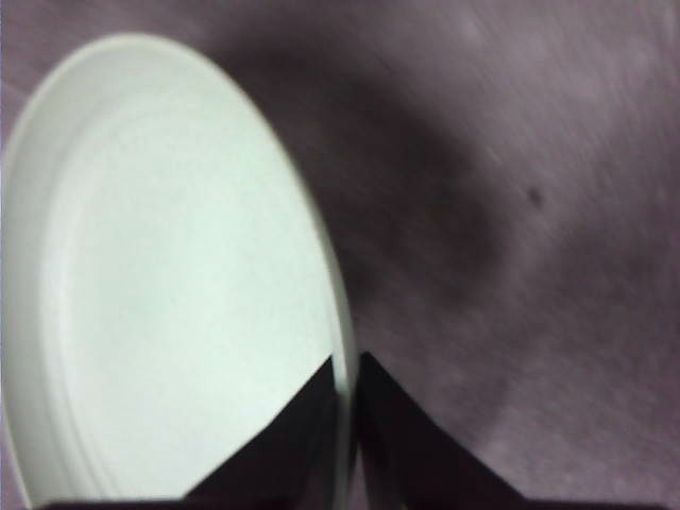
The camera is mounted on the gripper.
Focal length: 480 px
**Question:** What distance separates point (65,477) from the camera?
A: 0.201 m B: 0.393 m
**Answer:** A

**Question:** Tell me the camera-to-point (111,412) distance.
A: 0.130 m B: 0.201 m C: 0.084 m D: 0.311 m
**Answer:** B

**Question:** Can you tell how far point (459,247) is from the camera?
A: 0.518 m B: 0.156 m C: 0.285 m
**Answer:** B

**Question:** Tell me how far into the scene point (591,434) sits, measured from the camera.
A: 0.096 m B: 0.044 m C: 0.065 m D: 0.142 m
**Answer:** D

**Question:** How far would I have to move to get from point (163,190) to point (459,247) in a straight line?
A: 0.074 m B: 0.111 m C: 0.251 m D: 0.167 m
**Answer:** B

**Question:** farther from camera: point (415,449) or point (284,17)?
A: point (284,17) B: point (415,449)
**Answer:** A

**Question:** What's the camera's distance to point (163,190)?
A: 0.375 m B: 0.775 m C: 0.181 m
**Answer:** C

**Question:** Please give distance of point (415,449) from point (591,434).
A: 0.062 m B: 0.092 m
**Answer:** B

